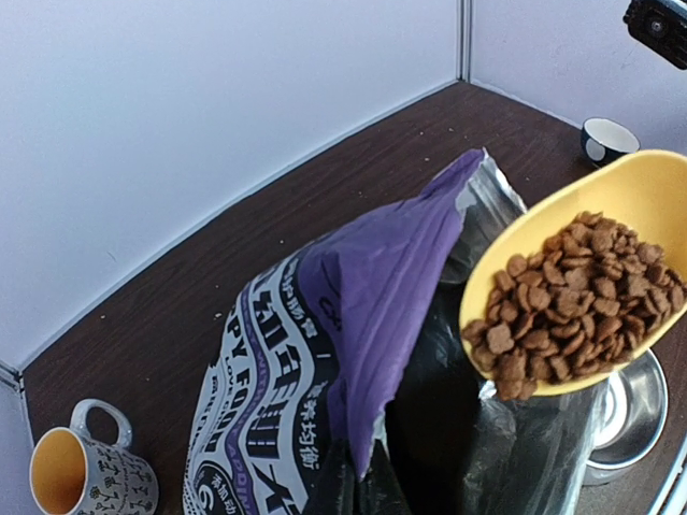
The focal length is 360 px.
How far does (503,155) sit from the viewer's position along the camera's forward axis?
57.4 centimetres

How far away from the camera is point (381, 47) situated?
630 mm

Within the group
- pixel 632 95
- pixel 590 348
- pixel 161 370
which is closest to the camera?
pixel 590 348

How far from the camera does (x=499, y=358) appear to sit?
95mm

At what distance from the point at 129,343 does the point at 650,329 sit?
0.537m

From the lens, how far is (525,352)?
9.1 centimetres

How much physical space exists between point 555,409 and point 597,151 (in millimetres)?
549

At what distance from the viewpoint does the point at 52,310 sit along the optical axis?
1.506 ft

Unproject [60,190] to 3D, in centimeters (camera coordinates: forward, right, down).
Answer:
(39.9, -40.0, -9.7)

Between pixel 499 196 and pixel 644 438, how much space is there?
0.943ft

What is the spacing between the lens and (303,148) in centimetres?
65.3

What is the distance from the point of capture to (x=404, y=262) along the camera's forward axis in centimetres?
10.0

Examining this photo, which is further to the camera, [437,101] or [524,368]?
[437,101]

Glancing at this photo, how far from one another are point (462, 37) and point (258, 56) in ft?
1.755

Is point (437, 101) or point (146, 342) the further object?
point (437, 101)

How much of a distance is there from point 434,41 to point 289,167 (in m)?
0.453

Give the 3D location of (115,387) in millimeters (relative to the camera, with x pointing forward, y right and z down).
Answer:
(393, -303, 169)

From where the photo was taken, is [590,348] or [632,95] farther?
[632,95]

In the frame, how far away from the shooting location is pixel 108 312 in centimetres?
47.7

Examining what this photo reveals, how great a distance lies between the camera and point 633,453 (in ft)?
0.704

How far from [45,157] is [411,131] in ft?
2.010

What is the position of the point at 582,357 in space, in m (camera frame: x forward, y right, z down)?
(0.083, 0.067, 0.028)

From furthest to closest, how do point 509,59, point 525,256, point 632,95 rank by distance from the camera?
point 509,59 > point 632,95 > point 525,256
